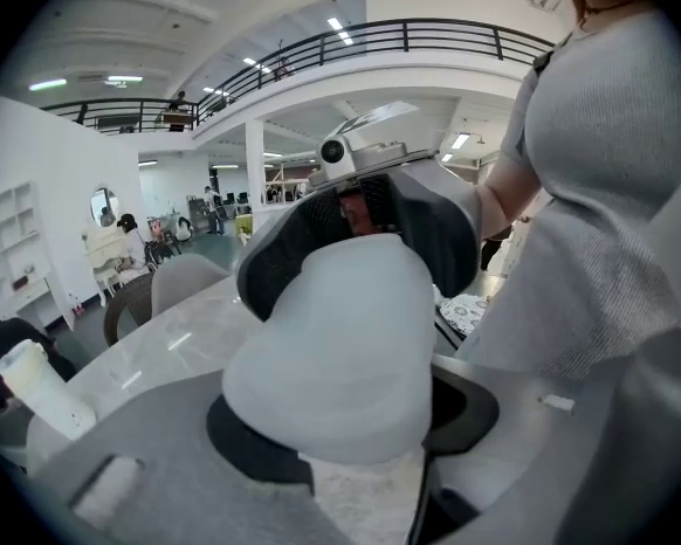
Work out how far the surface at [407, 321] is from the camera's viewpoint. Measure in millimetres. 97 mm
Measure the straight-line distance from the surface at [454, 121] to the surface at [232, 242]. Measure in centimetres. 545.7 cm
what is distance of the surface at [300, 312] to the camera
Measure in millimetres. 103 mm
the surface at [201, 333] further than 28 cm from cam yes
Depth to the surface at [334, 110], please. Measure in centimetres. 275.6 cm
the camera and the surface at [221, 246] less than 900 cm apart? yes
